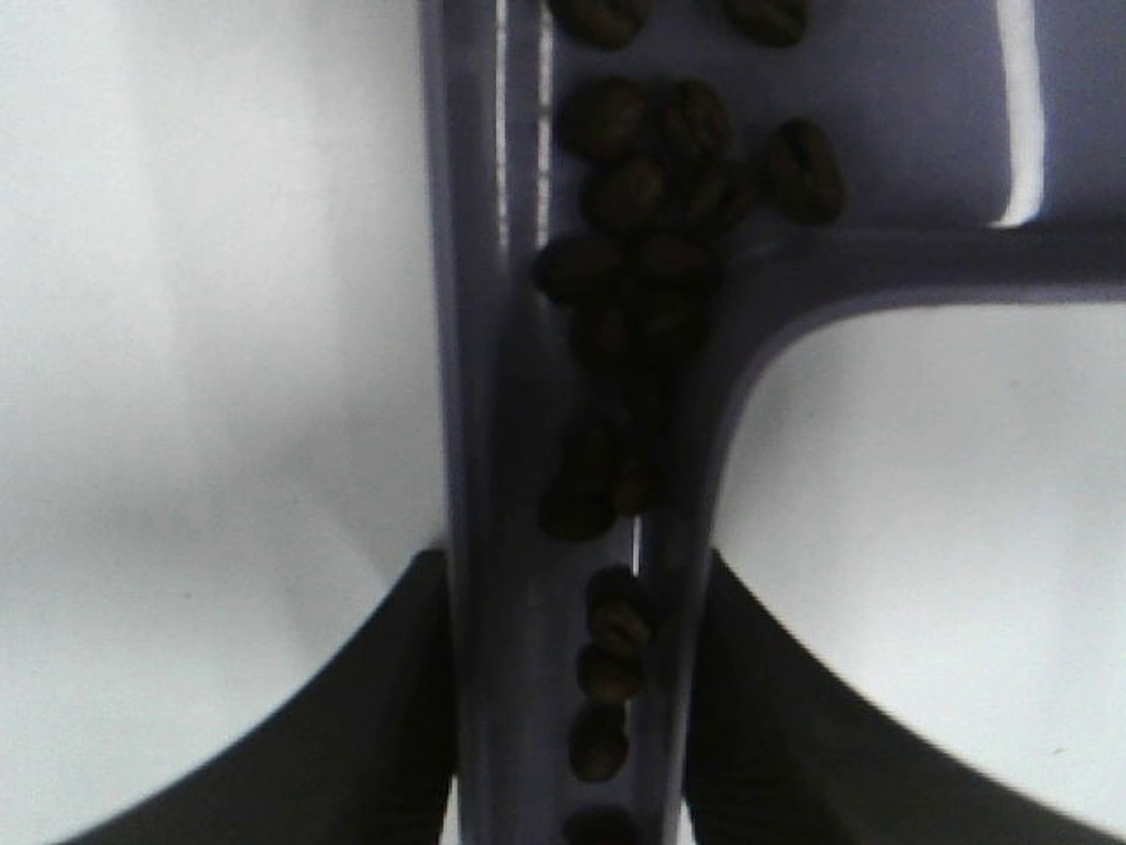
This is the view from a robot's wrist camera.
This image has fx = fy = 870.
I want to know how far the coffee bean located at <803, 183> is from the camera. I need it in cm. Round it. Write numbers in words.
=> Ten centimetres
Report the longest visible dimension of the coffee bean located at <803, 183>. I need it in cm. Round it. Write numbers in words.
=> One centimetre
